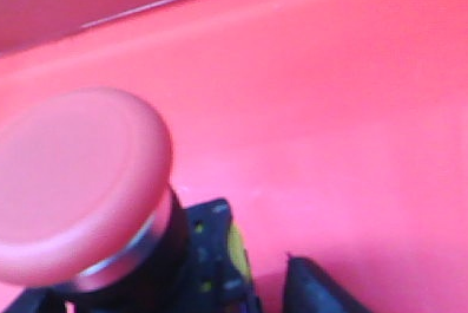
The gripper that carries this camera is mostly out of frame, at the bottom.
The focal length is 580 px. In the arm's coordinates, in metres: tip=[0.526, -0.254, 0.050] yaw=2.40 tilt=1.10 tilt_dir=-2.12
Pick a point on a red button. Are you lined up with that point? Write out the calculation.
Red button: pixel (64, 186)
Spot straight below the gripper: (184, 308)
Gap right in the image ≈ -0.004 m
Gap up in the image ≈ 0.003 m
Image right, in the arm's axes = (cos(yaw), sin(yaw)) = (cos(2.40), sin(2.40)) = (-0.737, 0.675)
Image up, in the arm's axes = (-sin(yaw), cos(yaw)) = (-0.675, -0.737)
Move = gap right × image right + gap up × image up = -0.004 × (-0.737, 0.675) + 0.003 × (-0.675, -0.737) = (0.001, -0.005) m
Goal = tip + move = (0.526, -0.254) + (0.001, -0.005) = (0.527, -0.259) m
Length of the move = √(0.001² + (-0.005)²) = 0.005 m
Lined up (within 0.02 m)? 0.005 < 0.02, so yes
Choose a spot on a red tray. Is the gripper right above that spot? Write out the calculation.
Red tray: pixel (357, 95)
Spot straight below the gripper: (184, 308)
Gap right in the image ≈ 0.046 m
Gap up in the image ≈ 0.080 m
Image right, in the arm's axes = (cos(yaw), sin(yaw)) = (cos(2.40), sin(2.40)) = (-0.737, 0.675)
Image up, in the arm's axes = (-sin(yaw), cos(yaw)) = (-0.675, -0.737)
Move = gap right × image right + gap up × image up = 0.046 × (-0.737, 0.675) + 0.080 × (-0.675, -0.737) = (-0.088, -0.028) m
Goal = tip + move = (0.526, -0.254) + (-0.088, -0.028) = (0.438, -0.282) m
Length of the move = √((-0.088)² + (-0.028)²) = 0.092 m
Lined up (within 0.02 m)? 0.092 ≥ 0.02, so no
